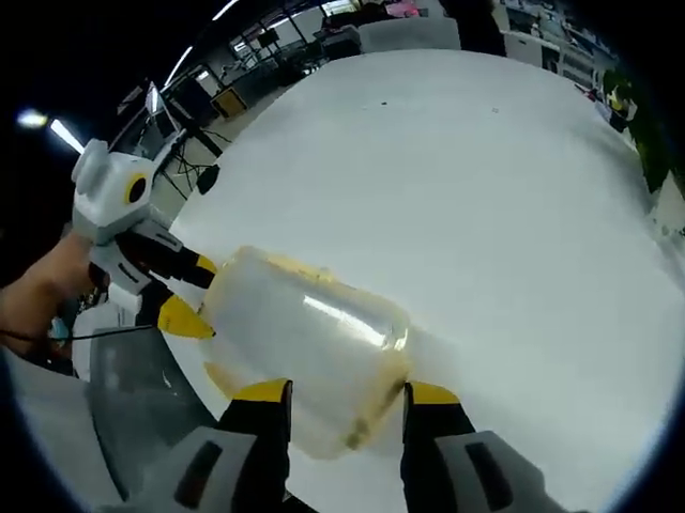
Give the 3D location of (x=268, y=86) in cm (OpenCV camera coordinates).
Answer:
(-129.0, -313.6, 265.6)

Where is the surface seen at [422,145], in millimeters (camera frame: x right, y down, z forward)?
(105, -172, 260)

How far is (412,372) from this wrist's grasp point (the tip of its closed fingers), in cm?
6.4

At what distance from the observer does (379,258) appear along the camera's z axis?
220mm

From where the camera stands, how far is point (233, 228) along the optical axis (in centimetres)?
34.5

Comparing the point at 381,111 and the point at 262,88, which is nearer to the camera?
the point at 381,111

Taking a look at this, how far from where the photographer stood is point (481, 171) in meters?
0.21

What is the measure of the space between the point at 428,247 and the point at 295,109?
1.776ft

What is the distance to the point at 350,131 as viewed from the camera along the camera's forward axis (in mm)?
331

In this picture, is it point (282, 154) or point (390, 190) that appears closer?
point (390, 190)

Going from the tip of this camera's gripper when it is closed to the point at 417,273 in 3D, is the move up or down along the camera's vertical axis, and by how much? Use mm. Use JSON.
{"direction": "up", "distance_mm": 55}

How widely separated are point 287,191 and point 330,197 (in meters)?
0.09

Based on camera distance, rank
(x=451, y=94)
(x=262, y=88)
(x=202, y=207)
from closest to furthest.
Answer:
1. (x=451, y=94)
2. (x=202, y=207)
3. (x=262, y=88)

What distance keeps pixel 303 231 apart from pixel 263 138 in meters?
0.38

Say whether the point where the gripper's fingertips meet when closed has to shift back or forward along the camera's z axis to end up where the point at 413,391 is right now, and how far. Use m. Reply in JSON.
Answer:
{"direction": "back", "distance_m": 0.041}

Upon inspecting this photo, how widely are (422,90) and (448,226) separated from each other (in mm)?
345

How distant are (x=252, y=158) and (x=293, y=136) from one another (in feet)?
0.37

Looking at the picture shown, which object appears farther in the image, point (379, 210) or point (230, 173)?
point (230, 173)

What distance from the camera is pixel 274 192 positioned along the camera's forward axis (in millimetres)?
335

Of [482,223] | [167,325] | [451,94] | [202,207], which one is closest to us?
[167,325]

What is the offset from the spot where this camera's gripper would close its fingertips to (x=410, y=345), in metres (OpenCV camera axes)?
(0.043, 0.006, 0.049)

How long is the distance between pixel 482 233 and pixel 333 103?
450 millimetres

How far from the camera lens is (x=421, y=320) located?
0.18 meters

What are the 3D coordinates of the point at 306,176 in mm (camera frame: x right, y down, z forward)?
(-58, -146, 319)

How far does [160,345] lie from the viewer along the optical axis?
30.7cm

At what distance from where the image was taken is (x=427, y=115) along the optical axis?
0.28 m

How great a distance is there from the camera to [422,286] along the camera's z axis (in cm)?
19.4
